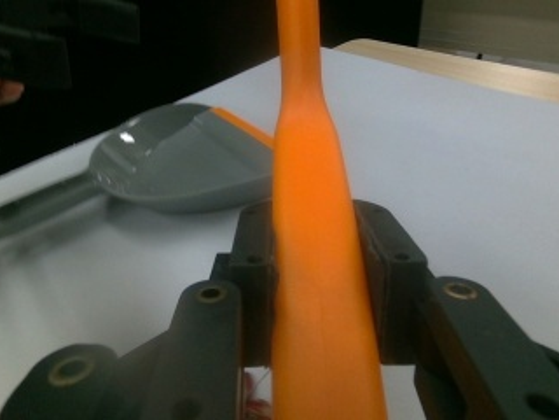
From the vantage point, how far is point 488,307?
6.4 centimetres

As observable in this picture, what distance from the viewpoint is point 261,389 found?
177 mm

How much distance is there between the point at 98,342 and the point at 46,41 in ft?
0.512

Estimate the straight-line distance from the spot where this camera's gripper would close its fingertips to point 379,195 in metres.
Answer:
0.167

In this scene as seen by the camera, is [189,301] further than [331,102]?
No

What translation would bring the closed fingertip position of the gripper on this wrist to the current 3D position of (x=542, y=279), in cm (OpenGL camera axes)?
(12.7, -2.9, -8.3)

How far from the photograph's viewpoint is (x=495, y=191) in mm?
249

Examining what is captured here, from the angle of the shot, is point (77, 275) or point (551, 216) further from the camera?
point (77, 275)

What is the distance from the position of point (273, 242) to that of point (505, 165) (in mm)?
244

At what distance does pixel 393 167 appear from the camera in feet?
0.945

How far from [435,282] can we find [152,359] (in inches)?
2.10

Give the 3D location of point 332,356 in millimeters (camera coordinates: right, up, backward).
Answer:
(10, -27, -70)

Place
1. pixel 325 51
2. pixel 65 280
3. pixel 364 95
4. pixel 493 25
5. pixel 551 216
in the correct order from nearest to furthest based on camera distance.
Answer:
pixel 551 216 < pixel 65 280 < pixel 364 95 < pixel 325 51 < pixel 493 25

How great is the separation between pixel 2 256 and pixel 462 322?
1.089ft

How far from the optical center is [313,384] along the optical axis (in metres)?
0.068

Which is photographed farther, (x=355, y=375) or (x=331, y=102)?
(x=331, y=102)

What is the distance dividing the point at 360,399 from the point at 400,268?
0.025m

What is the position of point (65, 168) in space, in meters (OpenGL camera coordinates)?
(-0.215, 0.041, -0.377)

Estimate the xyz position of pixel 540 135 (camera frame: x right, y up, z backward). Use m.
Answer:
(0.196, 0.056, -0.284)

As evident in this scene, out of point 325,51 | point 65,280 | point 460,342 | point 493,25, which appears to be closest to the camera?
point 460,342

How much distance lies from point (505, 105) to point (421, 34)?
1412mm

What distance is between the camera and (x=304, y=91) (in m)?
0.103

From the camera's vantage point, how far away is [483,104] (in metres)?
0.332

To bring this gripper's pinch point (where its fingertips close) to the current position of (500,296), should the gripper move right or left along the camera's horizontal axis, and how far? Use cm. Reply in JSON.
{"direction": "right", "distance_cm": 10.3}

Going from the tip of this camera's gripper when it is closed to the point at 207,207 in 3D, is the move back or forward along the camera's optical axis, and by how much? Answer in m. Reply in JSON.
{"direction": "forward", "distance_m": 0.164}

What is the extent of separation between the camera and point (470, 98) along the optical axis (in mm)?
343

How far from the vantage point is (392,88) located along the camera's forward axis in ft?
1.272
